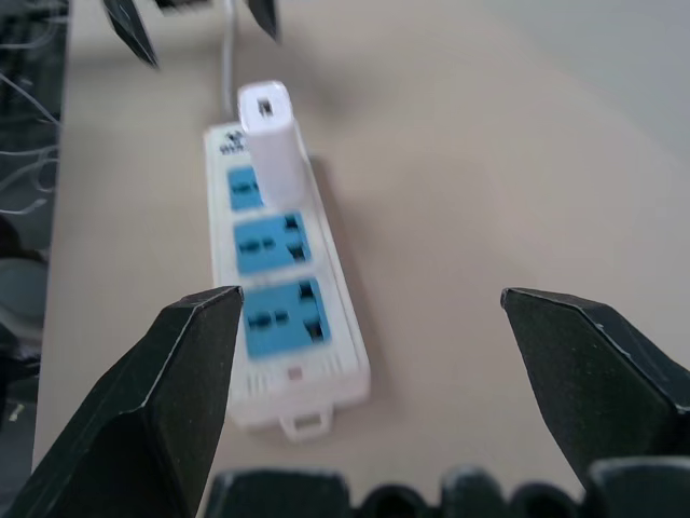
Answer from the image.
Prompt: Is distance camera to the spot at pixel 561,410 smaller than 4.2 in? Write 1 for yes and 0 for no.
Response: 1

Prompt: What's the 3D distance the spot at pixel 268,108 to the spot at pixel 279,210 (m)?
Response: Looks like 0.050 m.

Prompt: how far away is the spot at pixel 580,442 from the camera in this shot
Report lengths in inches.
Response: That's 2.9 in.

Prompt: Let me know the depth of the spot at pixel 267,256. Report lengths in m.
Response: About 0.199 m from the camera.

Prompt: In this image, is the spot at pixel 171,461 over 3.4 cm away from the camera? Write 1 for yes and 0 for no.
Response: 1

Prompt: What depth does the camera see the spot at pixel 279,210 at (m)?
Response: The depth is 0.216 m.

